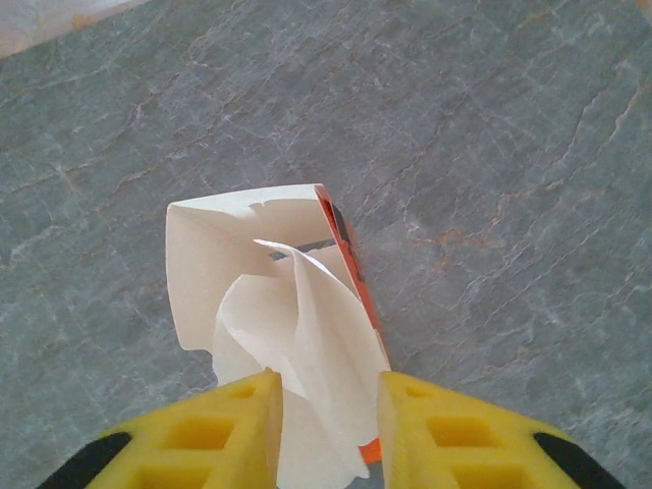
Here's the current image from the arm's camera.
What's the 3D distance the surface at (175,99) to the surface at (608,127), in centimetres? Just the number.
30.3
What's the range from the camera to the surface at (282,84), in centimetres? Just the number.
28.5
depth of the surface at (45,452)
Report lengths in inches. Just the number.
9.3
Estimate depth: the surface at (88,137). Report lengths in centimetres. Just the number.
28.2
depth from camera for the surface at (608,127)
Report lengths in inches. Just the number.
10.6
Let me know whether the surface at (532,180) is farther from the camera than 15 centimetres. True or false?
true
